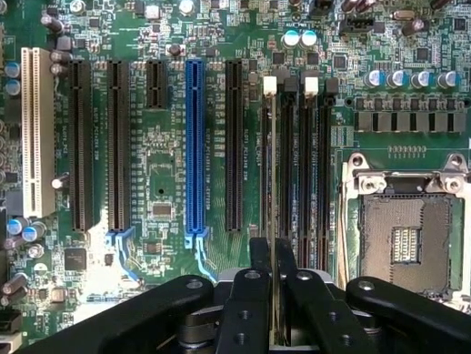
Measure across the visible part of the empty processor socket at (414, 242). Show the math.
True span ~ 5.0 cm
Opposite edges: (361, 240), (449, 244)
Span in pixels = sqrt((449 - 361)**2 + (244 - 240)**2) = 88 px
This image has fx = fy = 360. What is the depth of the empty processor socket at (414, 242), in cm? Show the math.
Distance = focal length * true span / span in pixels = 360 * 5.0 / 88 = 20.5 cm
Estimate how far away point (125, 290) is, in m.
0.196
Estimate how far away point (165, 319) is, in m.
0.089
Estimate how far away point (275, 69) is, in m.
0.193
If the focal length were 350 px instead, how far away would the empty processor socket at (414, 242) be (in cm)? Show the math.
Distance = focal length * true span / span in pixels = 350 * 5.0 / 88 = 19.9 cm
